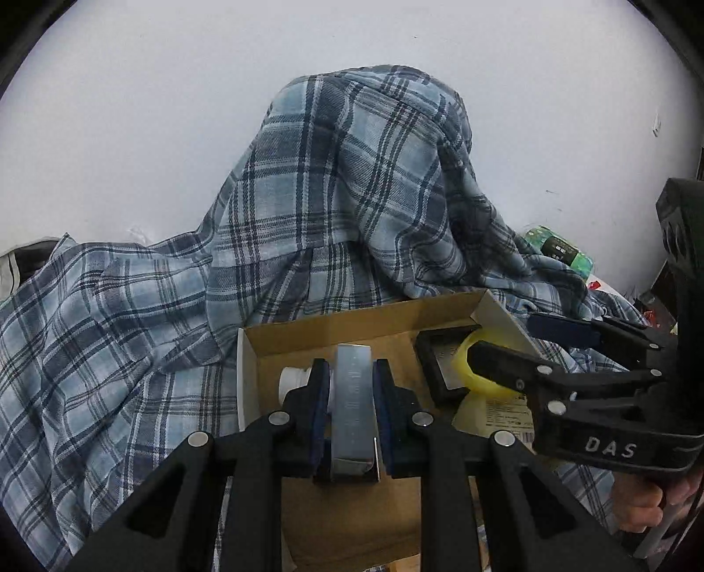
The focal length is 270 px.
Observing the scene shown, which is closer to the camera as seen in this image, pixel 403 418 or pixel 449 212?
pixel 403 418

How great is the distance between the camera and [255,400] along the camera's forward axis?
0.595 ft

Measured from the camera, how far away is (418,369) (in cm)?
22.5

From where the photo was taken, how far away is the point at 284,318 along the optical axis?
0.694 feet

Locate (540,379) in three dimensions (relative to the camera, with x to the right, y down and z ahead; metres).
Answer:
(0.080, 0.035, 0.091)

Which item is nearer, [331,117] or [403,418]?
[403,418]

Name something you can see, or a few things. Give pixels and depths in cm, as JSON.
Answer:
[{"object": "grey slim box", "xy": [353, 409], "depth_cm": 11.4}]

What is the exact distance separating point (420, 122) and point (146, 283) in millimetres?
246

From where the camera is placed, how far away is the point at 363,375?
0.125m

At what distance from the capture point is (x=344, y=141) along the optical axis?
142 mm

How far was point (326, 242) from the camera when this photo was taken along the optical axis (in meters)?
0.191

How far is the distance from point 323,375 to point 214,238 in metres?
0.119

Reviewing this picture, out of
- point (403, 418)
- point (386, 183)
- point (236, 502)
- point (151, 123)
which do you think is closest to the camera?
point (236, 502)

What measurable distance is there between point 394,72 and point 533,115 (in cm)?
32.1

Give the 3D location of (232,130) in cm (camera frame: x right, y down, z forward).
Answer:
(-12.8, -17.8, 23.0)

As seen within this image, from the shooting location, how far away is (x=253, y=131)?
238 millimetres

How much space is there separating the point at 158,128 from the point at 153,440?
299mm

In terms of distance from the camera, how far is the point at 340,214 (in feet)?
0.590
